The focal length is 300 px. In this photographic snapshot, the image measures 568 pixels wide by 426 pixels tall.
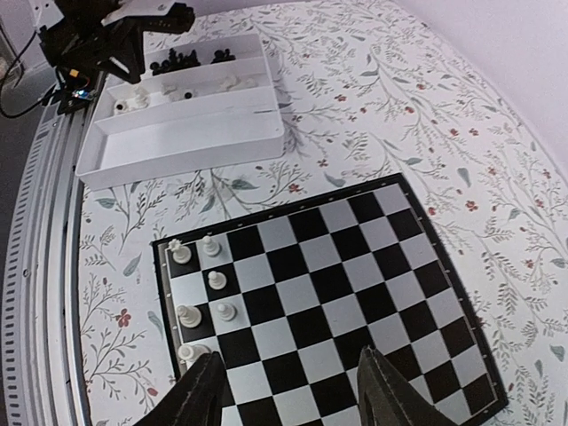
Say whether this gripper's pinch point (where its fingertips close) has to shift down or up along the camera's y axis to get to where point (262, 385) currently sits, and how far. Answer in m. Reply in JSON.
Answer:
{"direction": "down", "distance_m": 0.091}

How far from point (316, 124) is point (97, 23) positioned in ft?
0.974

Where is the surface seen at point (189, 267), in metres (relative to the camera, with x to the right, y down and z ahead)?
(-0.091, 0.054, 0.274)

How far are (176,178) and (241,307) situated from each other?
0.589 ft

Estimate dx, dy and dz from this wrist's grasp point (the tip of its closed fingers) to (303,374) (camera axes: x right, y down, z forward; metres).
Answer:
(0.013, 0.083, 0.132)

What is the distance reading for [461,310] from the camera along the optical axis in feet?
0.810

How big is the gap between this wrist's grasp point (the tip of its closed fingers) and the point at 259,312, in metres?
0.165

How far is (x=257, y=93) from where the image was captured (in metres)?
0.386

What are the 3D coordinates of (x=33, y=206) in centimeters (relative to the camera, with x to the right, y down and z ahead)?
(-36.0, -0.7, 32.7)

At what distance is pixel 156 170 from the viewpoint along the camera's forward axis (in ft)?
1.104

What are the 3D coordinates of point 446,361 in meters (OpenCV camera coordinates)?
(0.146, 0.136, 0.224)

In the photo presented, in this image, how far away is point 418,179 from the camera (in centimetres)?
34.3

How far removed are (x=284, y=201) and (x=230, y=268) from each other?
9.8 centimetres

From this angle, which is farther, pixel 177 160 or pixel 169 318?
pixel 177 160

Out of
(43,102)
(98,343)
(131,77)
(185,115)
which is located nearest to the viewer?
(98,343)

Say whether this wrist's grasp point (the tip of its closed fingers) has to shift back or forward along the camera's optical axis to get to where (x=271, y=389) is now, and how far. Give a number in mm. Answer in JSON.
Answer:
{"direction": "forward", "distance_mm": 126}

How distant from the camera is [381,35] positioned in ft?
1.720

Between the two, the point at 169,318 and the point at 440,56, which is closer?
the point at 169,318

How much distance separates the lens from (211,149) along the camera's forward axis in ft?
1.063

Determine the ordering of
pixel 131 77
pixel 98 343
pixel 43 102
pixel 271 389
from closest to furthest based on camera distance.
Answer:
pixel 271 389 < pixel 98 343 < pixel 131 77 < pixel 43 102

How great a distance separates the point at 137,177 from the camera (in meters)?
0.338

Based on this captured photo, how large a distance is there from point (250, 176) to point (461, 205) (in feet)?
0.843

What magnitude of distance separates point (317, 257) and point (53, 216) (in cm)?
34.2

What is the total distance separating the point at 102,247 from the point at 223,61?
347 millimetres

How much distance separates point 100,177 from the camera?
32.2 cm

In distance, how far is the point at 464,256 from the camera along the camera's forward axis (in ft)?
0.957

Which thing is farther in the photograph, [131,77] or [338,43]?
[338,43]
